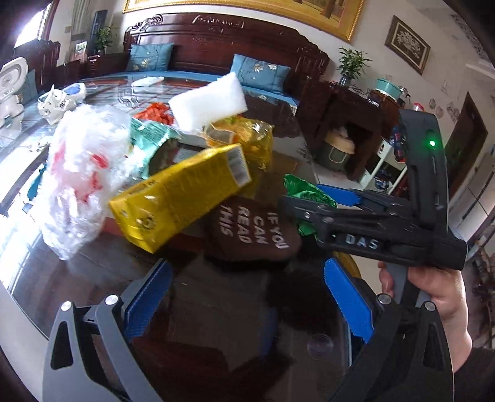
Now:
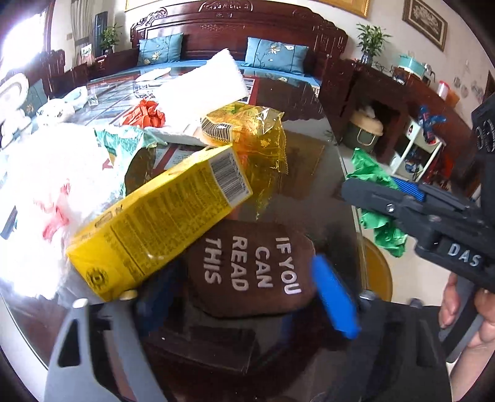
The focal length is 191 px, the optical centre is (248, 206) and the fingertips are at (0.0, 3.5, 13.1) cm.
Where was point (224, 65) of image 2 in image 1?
[232, 85]
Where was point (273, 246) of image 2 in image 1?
[265, 217]
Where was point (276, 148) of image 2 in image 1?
[264, 152]
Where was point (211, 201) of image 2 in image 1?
[226, 180]
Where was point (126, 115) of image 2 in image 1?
[138, 114]
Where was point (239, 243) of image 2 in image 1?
[243, 211]
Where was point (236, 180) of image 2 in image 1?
[242, 169]
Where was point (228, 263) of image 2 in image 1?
[236, 224]
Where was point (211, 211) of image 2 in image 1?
[226, 187]
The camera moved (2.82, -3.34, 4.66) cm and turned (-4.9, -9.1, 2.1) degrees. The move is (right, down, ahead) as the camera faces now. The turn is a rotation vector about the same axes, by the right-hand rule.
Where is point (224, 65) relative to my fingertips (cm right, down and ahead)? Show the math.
In image 1: (232, 85)
Lens distortion: large, but it mostly cancels out here
Corrected for the turn = (232, 85) rotated by (4.9, 9.1, -2.1) degrees = (257, 61)
Disparity in x = 257 - 224 = 33 px
Pixels from centre = 257 - 248 = 9 px
Depth = (focal length × move right - pixels from centre × move ahead) / disparity = (191 × 2.82 - 9 × 4.66) / 33 = (538.62 - 41.94) / 33 = 496.68 / 33 = 15.1 cm
Right of the camera ≈ -2.4 cm
Down from the camera ≈ -14.1 cm
From the fingertips = (right, down, depth) - fingertips = (-2.4, -14.1, 15.1) - (0.0, 3.5, 13.1) = (-2.4, -17.6, 2.0) cm
Is that point where the fingertips would close? no
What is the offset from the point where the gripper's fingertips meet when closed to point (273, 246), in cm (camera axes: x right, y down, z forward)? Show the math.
In image 1: (265, 217)
Lens distortion: small
Corrected for the turn = (265, 217) rotated by (4.9, 9.1, -2.1) degrees = (296, 199)
Disparity in y = 199 - 246 = -47 px
Pixels from centre = 199 - 206 = -7 px
Depth = (focal length × move down - pixels from centre × move ahead) / disparity = (191 × (-3.34) - (-7) × 4.66) / (-47) = (-637.94 - (-32.62)) / (-47) = -605.32 / (-47) = 12.9 cm
Right of the camera = (x - centre x) × depth / focal length = (273 - 248) × 12.9 / 191 = 1.7 cm
Down from the camera = (y - centre y) × depth / focal length = (246 - 206) × 12.9 / 191 = 2.7 cm
From the fingertips = (right, down, depth) - fingertips = (1.7, 2.7, 12.9) - (0.0, 3.5, 13.1) = (1.7, -0.8, -0.2) cm
Is that point where the fingertips would close? yes
